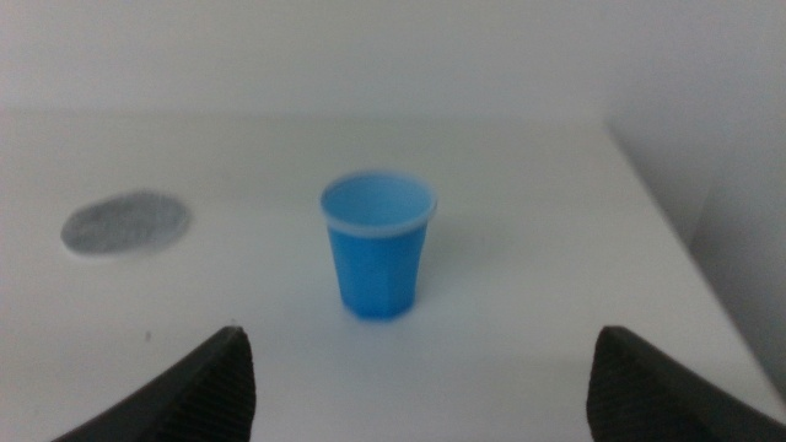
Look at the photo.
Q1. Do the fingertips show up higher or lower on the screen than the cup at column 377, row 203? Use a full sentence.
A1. The fingertips are lower in the image.

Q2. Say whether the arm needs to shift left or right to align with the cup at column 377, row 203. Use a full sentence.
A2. The side of the gripper that the cup at column 377, row 203 is on is the left.

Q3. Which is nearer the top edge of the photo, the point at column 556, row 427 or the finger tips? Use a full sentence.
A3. The finger tips are nearer the top of the photo than the point at column 556, row 427.

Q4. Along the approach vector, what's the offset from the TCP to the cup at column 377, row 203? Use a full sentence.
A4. Looking down the gripper's axis, the fingertips are behind the cup at column 377, row 203 by 0.232 m.

